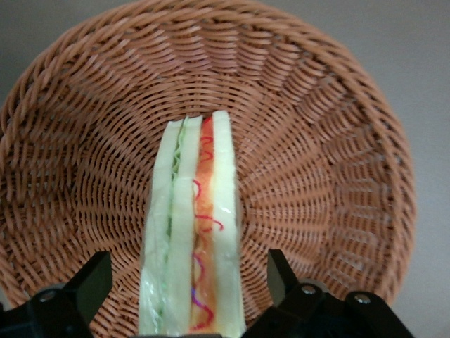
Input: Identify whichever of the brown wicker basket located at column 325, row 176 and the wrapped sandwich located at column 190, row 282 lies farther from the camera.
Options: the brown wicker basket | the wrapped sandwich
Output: the brown wicker basket
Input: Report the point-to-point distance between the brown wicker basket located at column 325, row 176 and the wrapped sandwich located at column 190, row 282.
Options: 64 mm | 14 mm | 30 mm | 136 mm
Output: 136 mm
